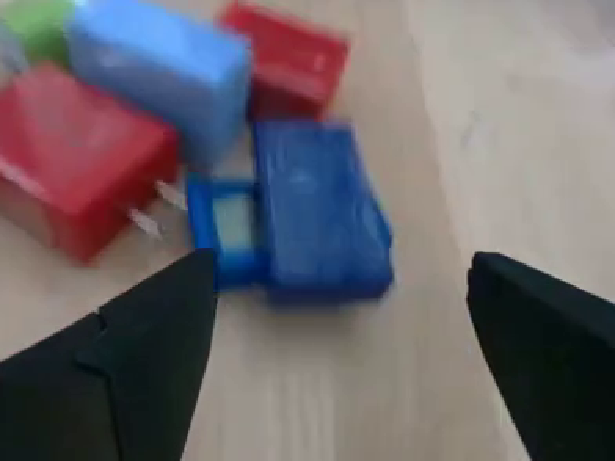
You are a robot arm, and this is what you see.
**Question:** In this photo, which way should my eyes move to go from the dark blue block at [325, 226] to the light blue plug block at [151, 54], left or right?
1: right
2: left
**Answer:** 2

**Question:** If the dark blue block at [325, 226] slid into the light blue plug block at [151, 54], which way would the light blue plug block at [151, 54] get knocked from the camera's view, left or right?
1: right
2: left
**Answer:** 2

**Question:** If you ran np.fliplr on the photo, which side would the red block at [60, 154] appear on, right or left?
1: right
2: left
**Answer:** 1

